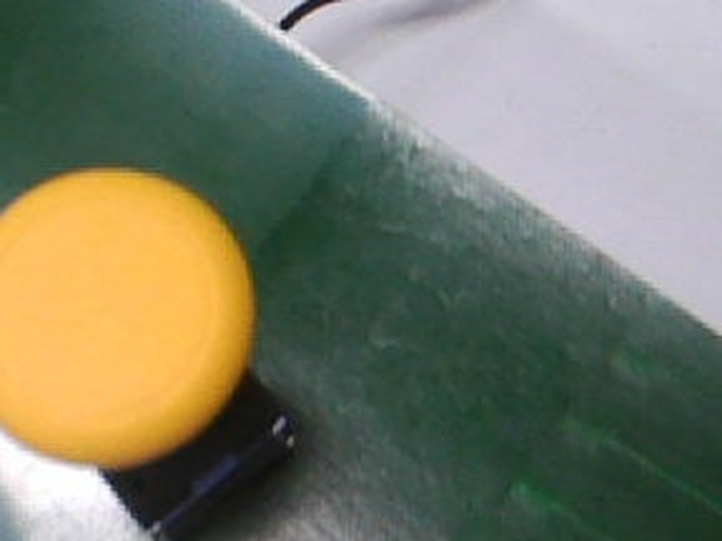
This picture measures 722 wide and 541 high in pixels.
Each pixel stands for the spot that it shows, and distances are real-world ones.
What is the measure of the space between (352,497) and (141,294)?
0.268ft

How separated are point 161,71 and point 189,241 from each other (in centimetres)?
10.3

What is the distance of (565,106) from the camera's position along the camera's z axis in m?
0.32

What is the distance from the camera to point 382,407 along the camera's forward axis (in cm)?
22.0

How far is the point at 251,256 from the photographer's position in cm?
23.0

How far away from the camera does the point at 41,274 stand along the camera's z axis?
0.15 meters

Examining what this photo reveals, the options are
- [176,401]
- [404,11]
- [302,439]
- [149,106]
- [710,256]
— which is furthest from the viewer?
[404,11]

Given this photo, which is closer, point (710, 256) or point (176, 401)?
point (176, 401)

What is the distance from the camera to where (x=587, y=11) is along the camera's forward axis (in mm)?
330

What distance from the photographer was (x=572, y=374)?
223 millimetres

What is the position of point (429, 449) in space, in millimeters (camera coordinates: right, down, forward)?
(12, 32, 218)

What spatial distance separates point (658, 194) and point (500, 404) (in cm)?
11.0

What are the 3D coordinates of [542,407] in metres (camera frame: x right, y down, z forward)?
(0.032, 0.024, 0.221)

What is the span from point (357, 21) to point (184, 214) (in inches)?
7.24

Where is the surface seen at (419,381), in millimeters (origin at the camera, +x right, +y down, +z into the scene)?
(11, 20, 222)

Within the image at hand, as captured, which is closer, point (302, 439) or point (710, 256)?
point (302, 439)

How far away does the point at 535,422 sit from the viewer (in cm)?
22.0

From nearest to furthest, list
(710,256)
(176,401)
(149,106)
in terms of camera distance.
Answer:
(176,401)
(149,106)
(710,256)

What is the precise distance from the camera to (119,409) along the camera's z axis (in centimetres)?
14.2

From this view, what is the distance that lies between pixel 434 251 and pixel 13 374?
0.342ft

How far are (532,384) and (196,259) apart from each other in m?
0.09

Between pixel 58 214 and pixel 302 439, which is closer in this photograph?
pixel 58 214

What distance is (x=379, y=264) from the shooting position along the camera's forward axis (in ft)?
0.75
